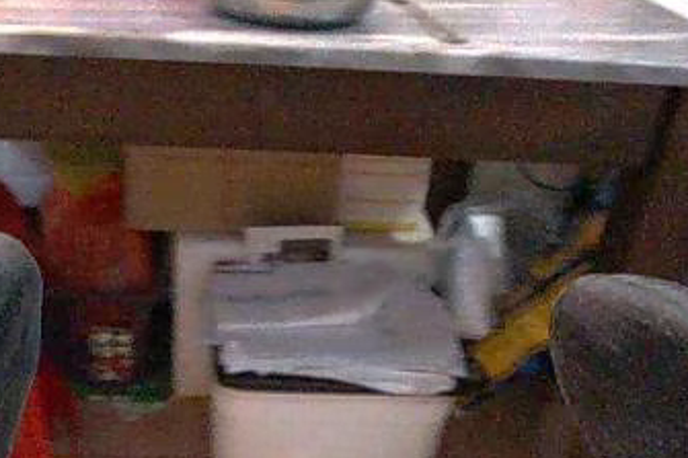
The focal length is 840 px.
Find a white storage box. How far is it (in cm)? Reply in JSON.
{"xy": [294, 430], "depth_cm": 104.2}
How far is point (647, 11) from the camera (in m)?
0.743
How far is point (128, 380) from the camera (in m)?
1.268
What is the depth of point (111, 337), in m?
1.229
